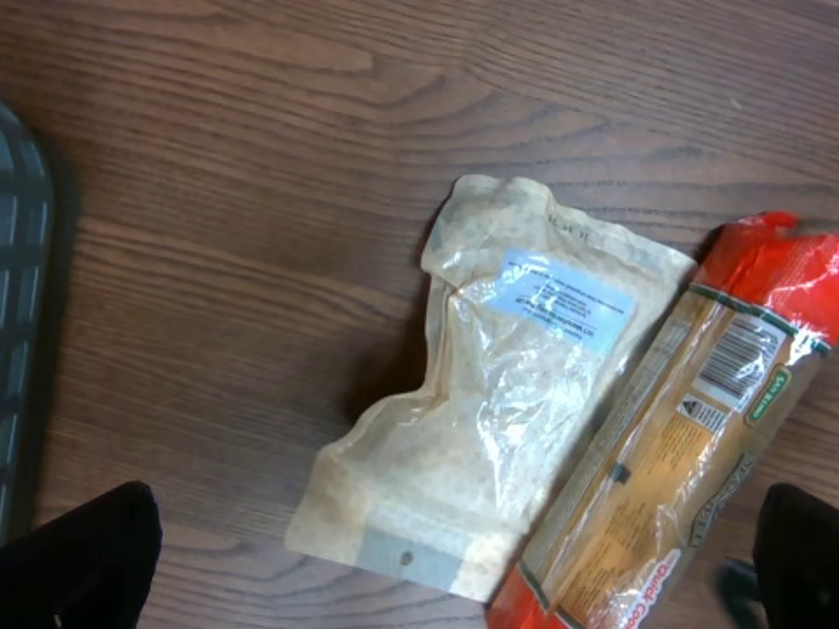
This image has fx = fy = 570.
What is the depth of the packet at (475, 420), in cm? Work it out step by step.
Real size: about 22.5 cm
Edges: (397, 577), (581, 211)
Size in pixels = sqrt((581 - 397)^2 + (577 - 211)^2) = 410 px
Depth = focal length * real size / size in pixels = 570 * 22.5 / 410 = 31.3 cm
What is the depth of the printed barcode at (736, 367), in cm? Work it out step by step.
Real size: about 4.3 cm
Edges: (717, 400), (763, 322)
Size in pixels = sqrt((763 - 717)^2 + (400 - 322)^2) = 91 px
Depth = focal length * real size / size in pixels = 570 * 4.3 / 91 = 26.9 cm
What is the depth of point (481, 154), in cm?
31.2
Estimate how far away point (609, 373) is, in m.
0.31
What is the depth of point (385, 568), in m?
0.30
